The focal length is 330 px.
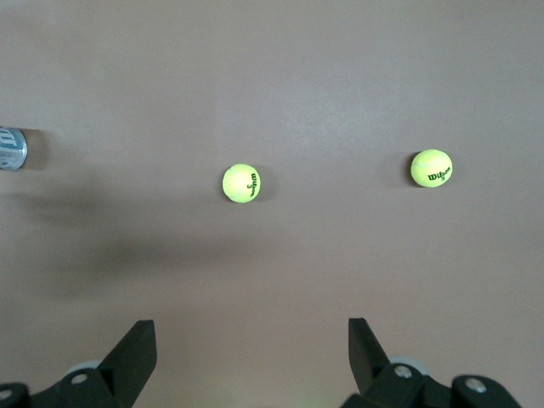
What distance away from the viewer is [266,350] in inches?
26.54

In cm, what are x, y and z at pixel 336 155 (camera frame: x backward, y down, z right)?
(-61.5, -9.4, 11.6)

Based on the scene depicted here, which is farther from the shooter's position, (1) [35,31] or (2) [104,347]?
(2) [104,347]

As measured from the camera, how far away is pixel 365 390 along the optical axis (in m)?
0.09

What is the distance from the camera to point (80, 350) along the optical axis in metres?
0.67

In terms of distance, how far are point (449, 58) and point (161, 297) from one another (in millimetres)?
707

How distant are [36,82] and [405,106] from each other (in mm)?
668

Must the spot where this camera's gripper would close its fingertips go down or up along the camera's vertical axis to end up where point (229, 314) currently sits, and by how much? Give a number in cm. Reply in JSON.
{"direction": "down", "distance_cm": 15.9}

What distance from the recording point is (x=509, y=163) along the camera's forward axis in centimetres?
62.1

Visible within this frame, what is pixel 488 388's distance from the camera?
9.3 cm

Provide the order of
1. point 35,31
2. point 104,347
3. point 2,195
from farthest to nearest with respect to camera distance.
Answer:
point 104,347 → point 2,195 → point 35,31

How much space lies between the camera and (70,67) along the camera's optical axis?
1.910 feet

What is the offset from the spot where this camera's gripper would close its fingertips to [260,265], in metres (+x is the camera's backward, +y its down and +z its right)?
(-0.481, 0.058, -0.016)

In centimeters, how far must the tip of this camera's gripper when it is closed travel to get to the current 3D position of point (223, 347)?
56.6

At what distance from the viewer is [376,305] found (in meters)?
0.66

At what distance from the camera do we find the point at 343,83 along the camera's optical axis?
595mm

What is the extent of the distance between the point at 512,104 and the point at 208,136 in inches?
22.25

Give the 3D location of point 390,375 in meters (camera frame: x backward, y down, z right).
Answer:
(-0.104, 0.054, 0.037)

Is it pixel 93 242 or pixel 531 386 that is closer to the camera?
pixel 93 242

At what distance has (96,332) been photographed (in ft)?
2.17

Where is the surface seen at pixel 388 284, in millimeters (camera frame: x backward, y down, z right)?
(-655, 158, 229)

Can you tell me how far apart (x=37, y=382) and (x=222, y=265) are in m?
0.46

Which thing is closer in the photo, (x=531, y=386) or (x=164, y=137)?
(x=164, y=137)

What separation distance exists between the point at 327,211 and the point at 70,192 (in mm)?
488

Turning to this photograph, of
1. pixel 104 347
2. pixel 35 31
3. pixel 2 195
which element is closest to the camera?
pixel 35 31

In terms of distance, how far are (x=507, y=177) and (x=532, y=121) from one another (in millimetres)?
111

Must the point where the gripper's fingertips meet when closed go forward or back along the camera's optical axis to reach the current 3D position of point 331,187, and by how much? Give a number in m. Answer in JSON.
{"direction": "forward", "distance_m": 0.460}
